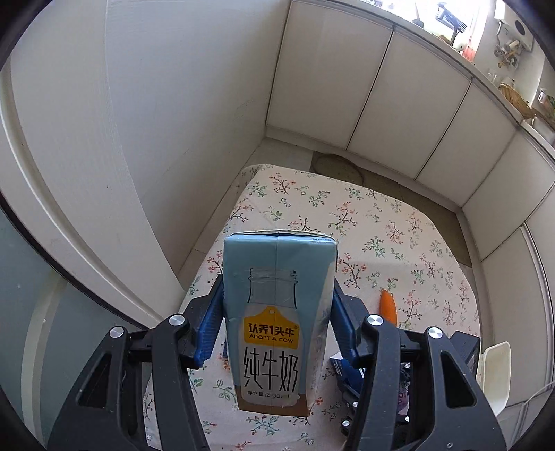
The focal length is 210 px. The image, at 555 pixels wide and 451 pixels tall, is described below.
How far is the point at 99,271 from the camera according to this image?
109mm

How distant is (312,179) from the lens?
1.446 ft

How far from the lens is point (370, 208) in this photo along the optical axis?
1.370ft

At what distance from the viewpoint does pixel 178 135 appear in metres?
0.334

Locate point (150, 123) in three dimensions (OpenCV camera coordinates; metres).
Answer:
(-0.187, -0.152, 0.246)

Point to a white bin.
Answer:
(494,367)

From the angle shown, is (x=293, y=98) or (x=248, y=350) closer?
(x=248, y=350)

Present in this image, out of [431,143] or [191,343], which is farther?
[431,143]

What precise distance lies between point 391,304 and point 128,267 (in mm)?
338

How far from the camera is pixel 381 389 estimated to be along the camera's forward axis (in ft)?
0.145

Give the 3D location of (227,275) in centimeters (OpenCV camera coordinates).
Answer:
(-2.2, 2.2, 9.3)

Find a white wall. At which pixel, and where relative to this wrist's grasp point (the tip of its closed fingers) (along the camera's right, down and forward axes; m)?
[156, 121], offset (-0.184, -0.194, 0.128)

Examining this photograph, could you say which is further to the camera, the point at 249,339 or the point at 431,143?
the point at 431,143

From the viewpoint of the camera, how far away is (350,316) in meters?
0.084

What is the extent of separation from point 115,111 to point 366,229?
443 millimetres

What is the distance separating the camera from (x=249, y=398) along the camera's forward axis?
0.098 meters

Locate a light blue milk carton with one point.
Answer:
[277,323]

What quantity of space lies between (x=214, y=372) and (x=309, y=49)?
38.33 inches

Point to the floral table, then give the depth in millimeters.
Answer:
(381, 221), 402 millimeters

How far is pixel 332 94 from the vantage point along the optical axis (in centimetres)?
74.1

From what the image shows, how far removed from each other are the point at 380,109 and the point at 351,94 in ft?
0.455
